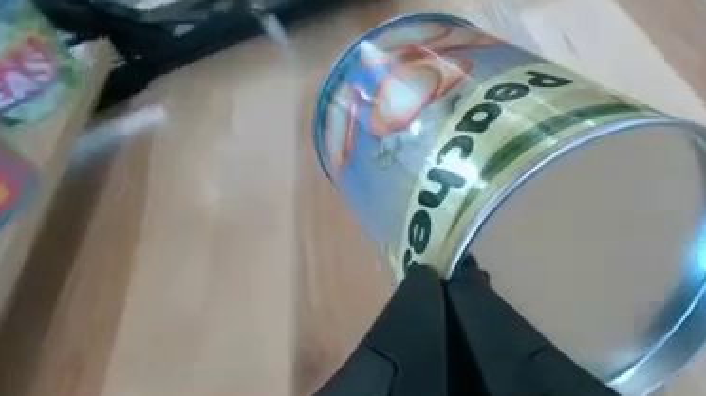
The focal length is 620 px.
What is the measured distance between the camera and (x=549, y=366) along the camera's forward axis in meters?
0.07

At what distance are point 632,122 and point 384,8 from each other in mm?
309

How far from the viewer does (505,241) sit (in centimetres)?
12.0

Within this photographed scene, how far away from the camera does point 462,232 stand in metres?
0.10

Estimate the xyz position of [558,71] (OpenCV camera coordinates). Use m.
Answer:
(0.043, -0.027, 0.127)

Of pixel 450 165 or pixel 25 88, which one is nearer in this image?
pixel 450 165

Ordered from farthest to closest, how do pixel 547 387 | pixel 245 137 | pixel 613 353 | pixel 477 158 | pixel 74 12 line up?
pixel 74 12
pixel 245 137
pixel 613 353
pixel 477 158
pixel 547 387

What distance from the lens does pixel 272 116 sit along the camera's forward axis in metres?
0.35

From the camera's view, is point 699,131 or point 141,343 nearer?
point 699,131

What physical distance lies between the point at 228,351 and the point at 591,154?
0.17 metres

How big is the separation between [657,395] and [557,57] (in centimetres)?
17.1

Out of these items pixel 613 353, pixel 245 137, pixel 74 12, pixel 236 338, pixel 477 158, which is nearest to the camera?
pixel 477 158

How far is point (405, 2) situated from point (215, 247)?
0.20m

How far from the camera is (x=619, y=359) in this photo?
13.8 cm

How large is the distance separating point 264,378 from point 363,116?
122 mm

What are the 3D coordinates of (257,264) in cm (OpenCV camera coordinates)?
(-4.2, 2.9, 27.2)

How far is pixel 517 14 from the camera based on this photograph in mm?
327

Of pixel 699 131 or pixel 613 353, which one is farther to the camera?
pixel 613 353

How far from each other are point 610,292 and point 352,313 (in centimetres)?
11.6

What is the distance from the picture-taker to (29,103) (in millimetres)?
355

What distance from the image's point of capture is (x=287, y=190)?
30.0cm

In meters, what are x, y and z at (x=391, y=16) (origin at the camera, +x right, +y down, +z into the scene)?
(0.024, -0.113, 0.382)

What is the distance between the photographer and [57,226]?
1.199ft
